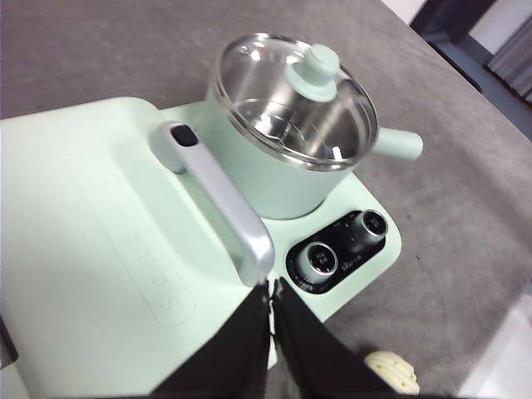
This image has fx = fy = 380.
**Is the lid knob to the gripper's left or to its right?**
right

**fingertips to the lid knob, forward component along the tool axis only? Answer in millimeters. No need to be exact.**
216

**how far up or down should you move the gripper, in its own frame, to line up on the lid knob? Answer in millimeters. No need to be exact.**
57 up

